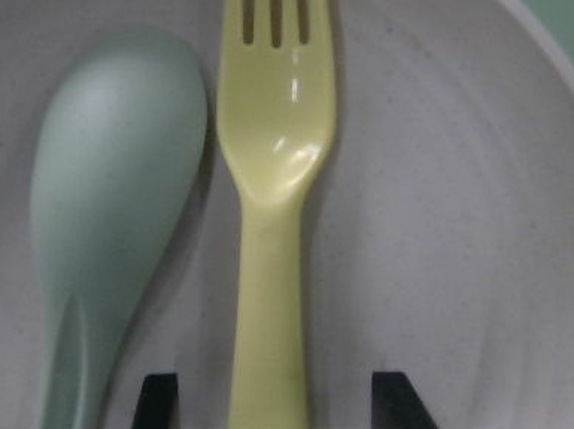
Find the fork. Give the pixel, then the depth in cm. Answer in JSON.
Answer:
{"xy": [278, 253], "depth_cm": 14.6}

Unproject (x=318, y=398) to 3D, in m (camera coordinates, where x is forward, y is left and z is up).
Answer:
(0.160, -0.007, -0.041)

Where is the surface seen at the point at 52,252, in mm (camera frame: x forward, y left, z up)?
(142, 49, -8)

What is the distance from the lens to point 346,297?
0.16m

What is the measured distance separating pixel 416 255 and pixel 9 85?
99mm

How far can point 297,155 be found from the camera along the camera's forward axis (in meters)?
0.14

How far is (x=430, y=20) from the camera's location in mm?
136

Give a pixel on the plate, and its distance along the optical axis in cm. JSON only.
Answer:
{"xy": [488, 282], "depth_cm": 15.3}

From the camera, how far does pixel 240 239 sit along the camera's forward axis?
156 mm

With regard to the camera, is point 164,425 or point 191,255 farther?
point 191,255

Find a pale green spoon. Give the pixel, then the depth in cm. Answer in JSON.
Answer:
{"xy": [117, 179], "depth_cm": 13.9}

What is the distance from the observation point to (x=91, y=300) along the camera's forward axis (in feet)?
0.48

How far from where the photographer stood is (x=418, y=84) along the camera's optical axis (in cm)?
14.6

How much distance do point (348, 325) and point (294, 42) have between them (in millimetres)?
63

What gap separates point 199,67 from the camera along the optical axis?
0.493ft

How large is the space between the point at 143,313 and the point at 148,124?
0.04 meters

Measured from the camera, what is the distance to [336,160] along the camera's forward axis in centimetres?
15.2

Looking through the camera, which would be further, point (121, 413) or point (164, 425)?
point (121, 413)
